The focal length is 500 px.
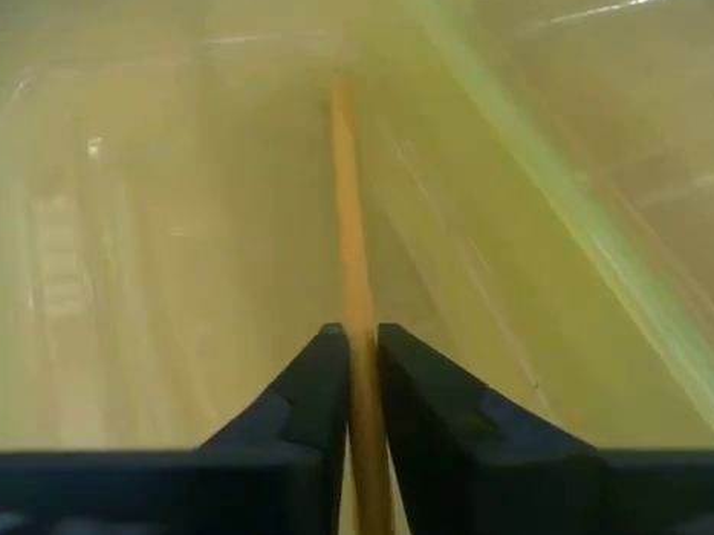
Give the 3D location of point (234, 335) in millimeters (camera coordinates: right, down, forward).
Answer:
(-37, 21, 149)

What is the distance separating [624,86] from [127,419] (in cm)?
19.0

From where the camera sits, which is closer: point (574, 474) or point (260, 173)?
point (574, 474)

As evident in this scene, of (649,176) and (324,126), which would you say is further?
(324,126)

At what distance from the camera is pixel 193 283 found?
6.19 inches

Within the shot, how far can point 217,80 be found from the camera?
192 mm

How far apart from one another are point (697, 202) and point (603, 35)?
0.070 m

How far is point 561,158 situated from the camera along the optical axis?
16.3cm

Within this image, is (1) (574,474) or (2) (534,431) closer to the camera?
(1) (574,474)

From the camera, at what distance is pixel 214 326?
0.151 meters

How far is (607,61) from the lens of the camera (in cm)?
17.6

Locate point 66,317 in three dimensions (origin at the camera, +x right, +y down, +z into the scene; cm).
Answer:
(-9.6, 1.6, 15.7)

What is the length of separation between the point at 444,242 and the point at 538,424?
95mm

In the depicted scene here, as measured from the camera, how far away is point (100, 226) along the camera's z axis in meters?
0.169

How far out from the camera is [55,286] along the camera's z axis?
0.162 meters

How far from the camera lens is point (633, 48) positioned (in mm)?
177

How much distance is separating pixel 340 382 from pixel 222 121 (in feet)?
0.449
